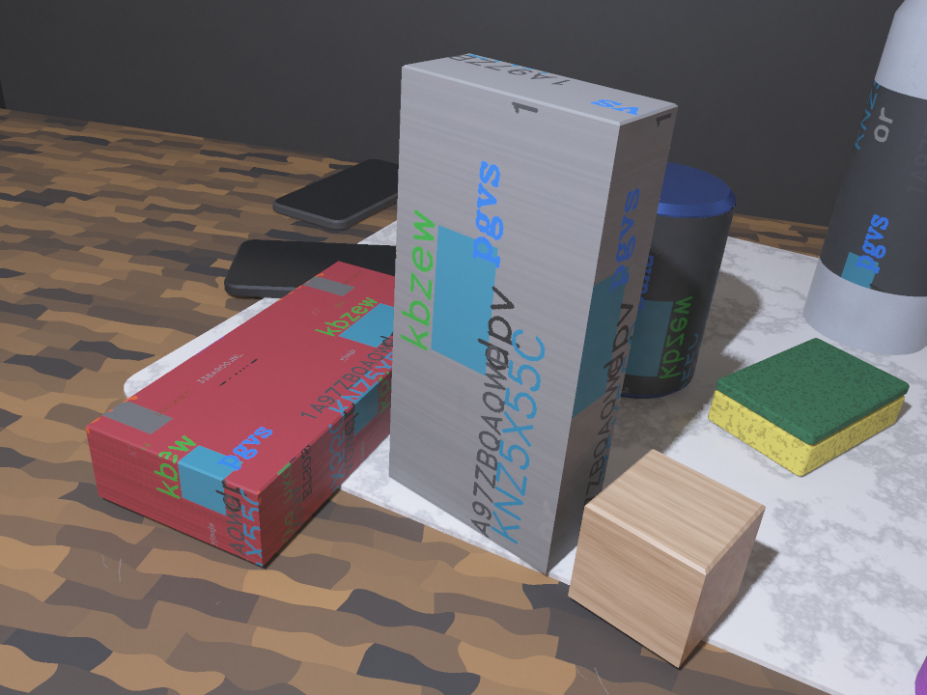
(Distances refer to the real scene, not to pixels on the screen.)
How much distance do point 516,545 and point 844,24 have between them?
717 millimetres

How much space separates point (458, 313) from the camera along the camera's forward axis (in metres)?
0.315

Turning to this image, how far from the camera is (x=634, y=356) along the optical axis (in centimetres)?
43.5

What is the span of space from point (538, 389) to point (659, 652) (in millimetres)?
104

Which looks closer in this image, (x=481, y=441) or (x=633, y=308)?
(x=633, y=308)

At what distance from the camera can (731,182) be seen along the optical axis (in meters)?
0.923

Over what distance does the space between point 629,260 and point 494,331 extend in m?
0.055

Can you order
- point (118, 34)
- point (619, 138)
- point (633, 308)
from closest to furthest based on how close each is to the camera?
point (619, 138) → point (633, 308) → point (118, 34)

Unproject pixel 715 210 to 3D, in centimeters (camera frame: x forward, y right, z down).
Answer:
(40.1, 12.0, -6.5)

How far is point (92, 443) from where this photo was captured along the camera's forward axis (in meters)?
0.341

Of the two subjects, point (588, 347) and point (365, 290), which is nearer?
point (588, 347)

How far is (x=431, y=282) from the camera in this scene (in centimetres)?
31.8

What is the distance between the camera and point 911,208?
47.0cm

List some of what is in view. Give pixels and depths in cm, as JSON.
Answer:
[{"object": "box", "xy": [517, 290], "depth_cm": 29.2}]

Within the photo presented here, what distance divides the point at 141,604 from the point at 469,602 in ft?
0.401

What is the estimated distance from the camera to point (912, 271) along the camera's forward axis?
1.595 ft

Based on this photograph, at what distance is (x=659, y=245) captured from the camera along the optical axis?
1.323 ft

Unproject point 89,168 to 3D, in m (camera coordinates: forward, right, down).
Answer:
(0.700, -0.310, -0.149)
